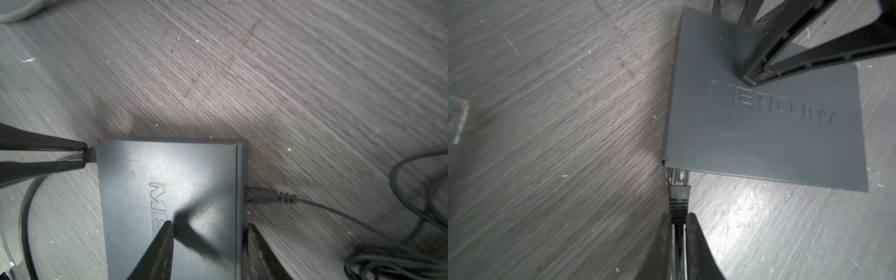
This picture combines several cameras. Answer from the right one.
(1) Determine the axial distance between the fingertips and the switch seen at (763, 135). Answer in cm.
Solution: ~3.6 cm
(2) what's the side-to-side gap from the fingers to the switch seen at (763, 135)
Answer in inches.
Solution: Right by 2.4 in
